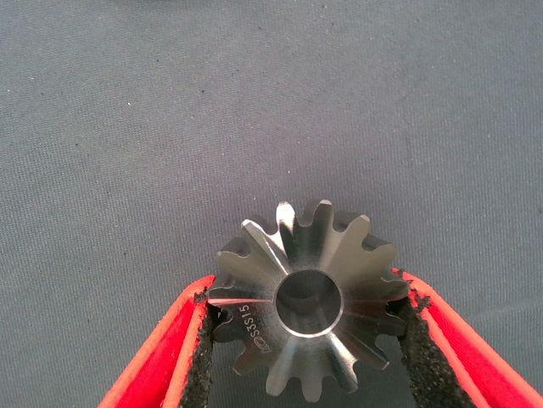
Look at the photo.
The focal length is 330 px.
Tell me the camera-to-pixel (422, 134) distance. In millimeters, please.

I'd estimate 124 millimeters.

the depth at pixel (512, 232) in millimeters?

The depth is 127 millimeters.

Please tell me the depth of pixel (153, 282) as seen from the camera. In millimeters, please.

Estimated at 126 millimeters.

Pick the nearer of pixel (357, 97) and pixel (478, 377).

The nearer one is pixel (478, 377).

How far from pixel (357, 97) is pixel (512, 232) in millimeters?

Roughly 81 millimeters.

